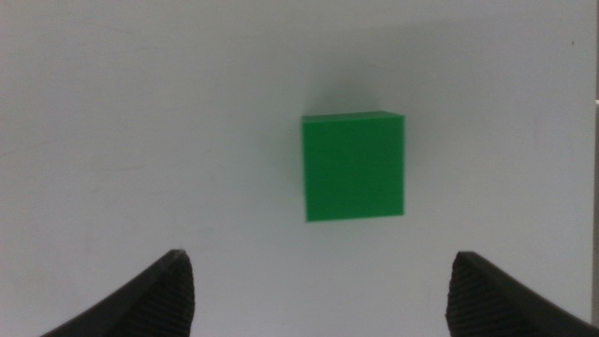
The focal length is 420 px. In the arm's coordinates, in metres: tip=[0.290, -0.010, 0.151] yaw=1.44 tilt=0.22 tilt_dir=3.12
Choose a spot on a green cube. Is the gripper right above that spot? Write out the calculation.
Green cube: at (352, 140)
Where the gripper would land: (317, 209)
Gap right in the image ≈ 0.016 m
Gap up in the image ≈ 0.033 m
Image right, in the arm's axes = (cos(yaw), sin(yaw)) = (cos(1.44), sin(1.44)) = (0.130, 0.991)
Image up, in the arm's axes = (-sin(yaw), cos(yaw)) = (-0.991, 0.130)
Move = gap right * image right + gap up * image up = 0.016 * (0.130, 0.991) + 0.033 * (-0.991, 0.130) = (-0.031, 0.020) m
Goal = tip + move = (0.290, -0.010) + (-0.031, 0.020) = (0.259, 0.010) m
Distance to move = sqrt((-0.031)^2 + 0.020^2) = 0.037 m
Lined up (within 0.02 m)? 0.037 >= 0.02, so no
